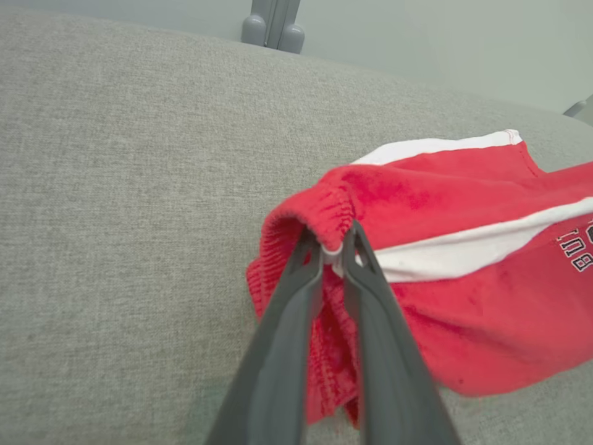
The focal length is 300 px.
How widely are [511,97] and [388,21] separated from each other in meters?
0.483

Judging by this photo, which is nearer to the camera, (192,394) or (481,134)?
(192,394)

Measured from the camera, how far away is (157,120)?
0.593ft

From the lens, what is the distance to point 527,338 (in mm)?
161

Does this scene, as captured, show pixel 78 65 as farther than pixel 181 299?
Yes

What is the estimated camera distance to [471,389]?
149 mm

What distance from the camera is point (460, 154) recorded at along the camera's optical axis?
0.241 m

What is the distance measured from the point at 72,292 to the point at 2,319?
2.4 centimetres

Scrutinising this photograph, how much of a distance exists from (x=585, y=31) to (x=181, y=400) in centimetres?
99.7

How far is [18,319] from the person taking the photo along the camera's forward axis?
0.119m

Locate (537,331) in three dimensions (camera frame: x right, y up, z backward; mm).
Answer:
(145, -66, -167)

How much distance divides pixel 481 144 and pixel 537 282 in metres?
0.130

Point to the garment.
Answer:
(513, 321)

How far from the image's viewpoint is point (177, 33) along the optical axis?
23.7 cm

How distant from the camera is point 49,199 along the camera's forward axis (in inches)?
5.64

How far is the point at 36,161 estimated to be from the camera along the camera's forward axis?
0.150 m

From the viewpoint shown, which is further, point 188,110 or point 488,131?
point 488,131

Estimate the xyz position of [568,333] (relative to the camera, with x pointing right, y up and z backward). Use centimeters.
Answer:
(17.6, -7.3, -17.7)
